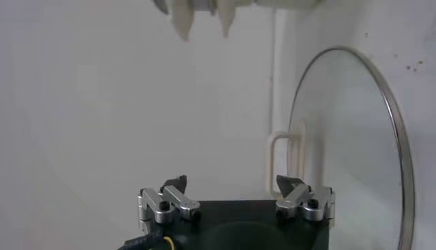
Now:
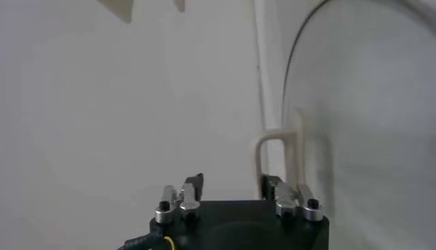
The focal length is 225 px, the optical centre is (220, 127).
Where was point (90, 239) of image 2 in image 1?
[108, 208]
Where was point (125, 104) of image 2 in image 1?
[153, 96]
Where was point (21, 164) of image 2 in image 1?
[58, 136]
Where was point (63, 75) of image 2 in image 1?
[104, 64]
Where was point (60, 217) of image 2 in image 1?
[85, 185]
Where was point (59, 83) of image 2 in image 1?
[99, 71]
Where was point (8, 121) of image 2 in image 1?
[51, 98]
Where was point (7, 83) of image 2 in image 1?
[56, 65]
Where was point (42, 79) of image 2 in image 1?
[85, 65]
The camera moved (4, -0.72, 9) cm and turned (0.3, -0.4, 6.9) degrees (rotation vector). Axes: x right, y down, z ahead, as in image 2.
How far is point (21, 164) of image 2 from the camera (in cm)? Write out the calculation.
Same point in image 1: (58, 136)
Lens distortion: small
Corrected for the turn = (58, 136) rotated by (-0.3, 0.4, -6.9) degrees = (63, 156)
Disparity in x = 63 - 21 = 42 px
Pixels from centre = 63 - 220 = -157 px
Depth = (focal length · move right - pixels from centre · move ahead) / disparity = (225 · 4 - (-157) · 9) / 42 = (900 - (-1413)) / 42 = 2313 / 42 = 55.1 cm
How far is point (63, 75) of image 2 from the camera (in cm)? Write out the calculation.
Same point in image 1: (104, 64)
Lens distortion: small
Corrected for the turn = (104, 64) rotated by (-0.3, 0.4, -6.9) degrees = (100, 80)
Disparity in x = 100 - 63 = 37 px
Pixels from centre = 100 - 220 = -120 px
Depth = (focal length · move right - pixels from centre · move ahead) / disparity = (225 · 4 - (-120) · 9) / 37 = (900 - (-1080)) / 37 = 1980 / 37 = 53.5 cm
